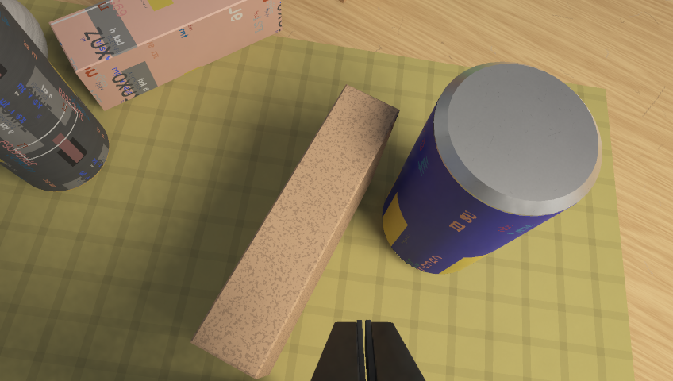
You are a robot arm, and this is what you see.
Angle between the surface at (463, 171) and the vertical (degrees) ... 46
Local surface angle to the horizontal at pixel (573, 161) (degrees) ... 0
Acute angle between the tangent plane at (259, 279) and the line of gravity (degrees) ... 90
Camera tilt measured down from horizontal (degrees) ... 69
